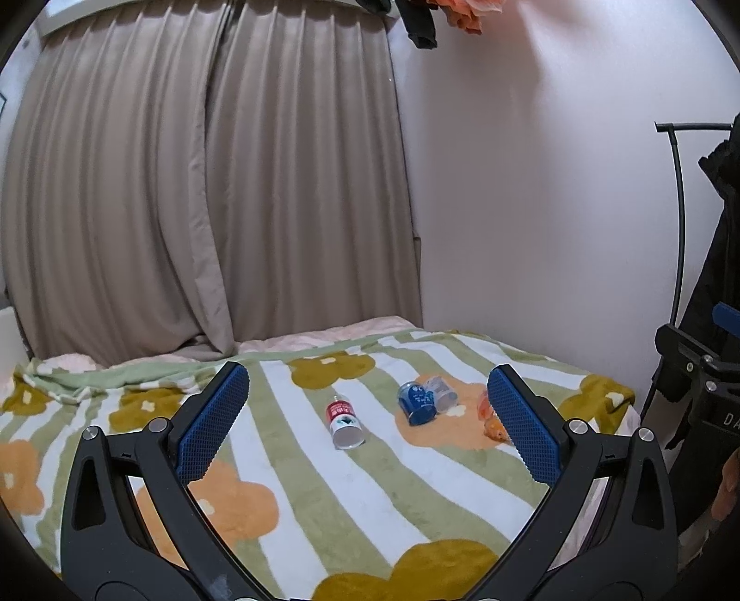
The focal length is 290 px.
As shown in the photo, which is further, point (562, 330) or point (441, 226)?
point (441, 226)

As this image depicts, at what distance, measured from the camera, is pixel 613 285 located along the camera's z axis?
2.021 ft

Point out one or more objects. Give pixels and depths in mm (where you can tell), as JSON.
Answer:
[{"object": "blue cup", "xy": [416, 401], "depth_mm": 585}, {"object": "striped flower blanket", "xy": [416, 486], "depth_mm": 399}, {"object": "clear cup", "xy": [440, 392]}, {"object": "red-labelled cup", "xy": [345, 420], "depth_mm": 534}]

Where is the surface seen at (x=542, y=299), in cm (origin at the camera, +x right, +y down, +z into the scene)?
(59.8, 3.9, 86.0)

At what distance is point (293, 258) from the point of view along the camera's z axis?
1.210m

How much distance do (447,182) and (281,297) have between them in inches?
35.48

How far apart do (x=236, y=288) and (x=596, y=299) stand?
1.350 metres

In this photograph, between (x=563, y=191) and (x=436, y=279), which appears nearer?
(x=563, y=191)

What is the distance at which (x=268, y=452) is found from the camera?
0.496m

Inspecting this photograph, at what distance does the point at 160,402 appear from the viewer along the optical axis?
2.044 feet

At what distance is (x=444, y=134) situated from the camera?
1.138 m

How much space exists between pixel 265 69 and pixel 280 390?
1.407 meters

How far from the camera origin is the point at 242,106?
3.370ft

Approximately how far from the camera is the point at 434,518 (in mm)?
321

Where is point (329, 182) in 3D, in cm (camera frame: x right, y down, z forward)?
(-18.1, -48.9, 124.8)

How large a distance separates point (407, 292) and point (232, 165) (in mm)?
1036

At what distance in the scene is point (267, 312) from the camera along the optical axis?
1.207 metres

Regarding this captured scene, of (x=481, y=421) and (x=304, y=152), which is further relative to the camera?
(x=304, y=152)
